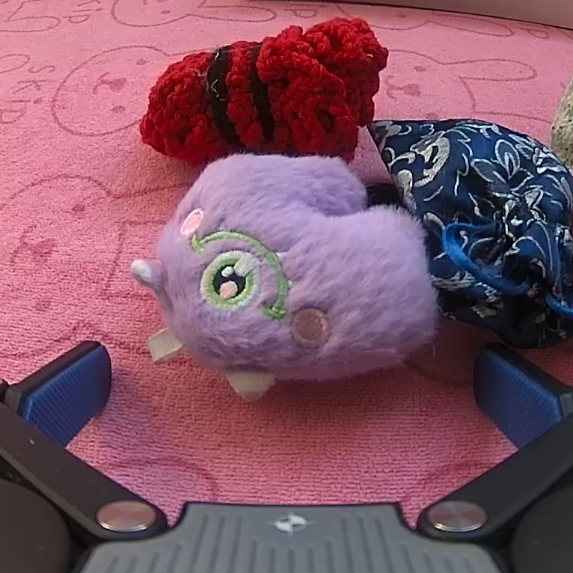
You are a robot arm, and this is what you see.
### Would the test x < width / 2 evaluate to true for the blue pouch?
No.

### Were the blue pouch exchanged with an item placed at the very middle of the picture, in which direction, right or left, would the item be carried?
Right.

